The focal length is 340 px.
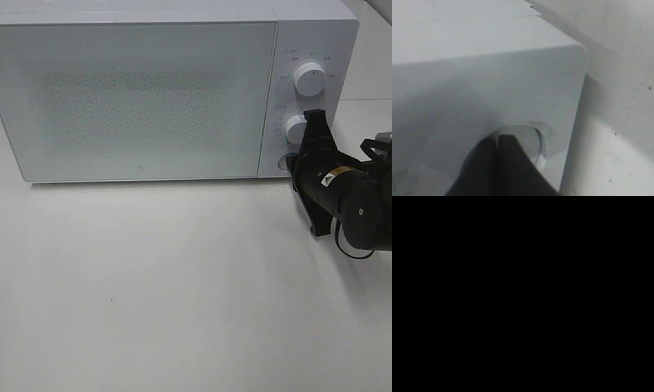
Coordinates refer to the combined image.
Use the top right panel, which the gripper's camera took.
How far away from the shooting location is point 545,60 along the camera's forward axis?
4.60 inches

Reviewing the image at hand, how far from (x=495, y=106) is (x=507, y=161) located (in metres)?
0.02

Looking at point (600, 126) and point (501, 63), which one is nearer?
point (501, 63)

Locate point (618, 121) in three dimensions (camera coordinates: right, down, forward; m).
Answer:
(0.035, 0.009, 0.136)

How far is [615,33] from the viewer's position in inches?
5.22

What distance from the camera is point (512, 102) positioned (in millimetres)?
116

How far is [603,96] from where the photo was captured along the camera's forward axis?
0.14 meters

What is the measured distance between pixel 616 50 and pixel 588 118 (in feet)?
0.11

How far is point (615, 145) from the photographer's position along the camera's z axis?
138 mm

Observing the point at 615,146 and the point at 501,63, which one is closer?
the point at 501,63

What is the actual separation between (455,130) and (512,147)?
0.02 metres

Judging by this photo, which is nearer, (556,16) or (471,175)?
(471,175)

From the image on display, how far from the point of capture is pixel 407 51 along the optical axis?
0.10 meters

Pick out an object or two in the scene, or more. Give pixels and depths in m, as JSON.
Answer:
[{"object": "round button", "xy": [529, 137], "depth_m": 0.128}]

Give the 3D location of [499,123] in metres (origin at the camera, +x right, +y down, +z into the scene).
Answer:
(-0.008, 0.009, 0.117)

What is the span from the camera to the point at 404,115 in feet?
0.32

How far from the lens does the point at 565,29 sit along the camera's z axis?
0.16 metres

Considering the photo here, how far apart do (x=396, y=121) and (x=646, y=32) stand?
86mm
